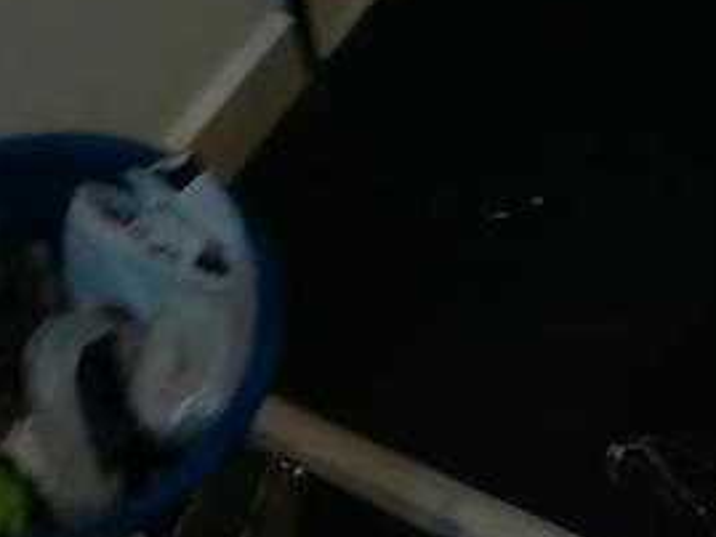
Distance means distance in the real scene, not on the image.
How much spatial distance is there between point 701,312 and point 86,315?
0.514 meters

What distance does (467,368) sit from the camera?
0.914m

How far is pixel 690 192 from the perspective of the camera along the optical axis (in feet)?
3.231

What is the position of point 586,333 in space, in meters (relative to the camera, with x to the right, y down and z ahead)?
(0.193, 0.055, 0.917)

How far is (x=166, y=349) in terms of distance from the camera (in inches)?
25.93

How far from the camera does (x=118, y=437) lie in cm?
62.9

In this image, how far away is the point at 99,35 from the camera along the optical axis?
839 mm

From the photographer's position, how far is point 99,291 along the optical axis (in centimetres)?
69.9

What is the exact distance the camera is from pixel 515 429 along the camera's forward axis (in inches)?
34.53

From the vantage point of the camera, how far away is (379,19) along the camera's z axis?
3.829 ft

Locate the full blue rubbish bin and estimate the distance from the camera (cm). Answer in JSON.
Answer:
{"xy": [14, 349], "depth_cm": 66.8}

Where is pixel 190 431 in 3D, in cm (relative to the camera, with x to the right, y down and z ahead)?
(-9.7, 9.5, 63.1)

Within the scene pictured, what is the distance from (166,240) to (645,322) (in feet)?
1.415

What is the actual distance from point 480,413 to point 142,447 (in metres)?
0.341

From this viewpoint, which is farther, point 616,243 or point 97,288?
point 616,243

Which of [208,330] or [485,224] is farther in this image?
[485,224]

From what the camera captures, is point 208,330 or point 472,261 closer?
point 208,330

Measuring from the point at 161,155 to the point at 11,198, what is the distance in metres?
0.103
